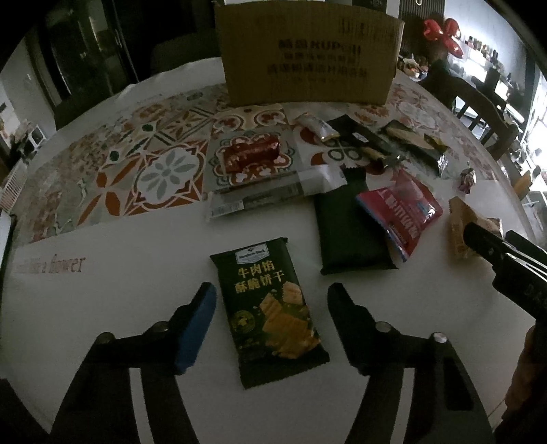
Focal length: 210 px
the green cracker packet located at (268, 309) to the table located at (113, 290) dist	130 millimetres
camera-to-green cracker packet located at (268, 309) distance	113 millimetres
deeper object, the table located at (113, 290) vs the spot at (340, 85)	The spot at (340, 85)
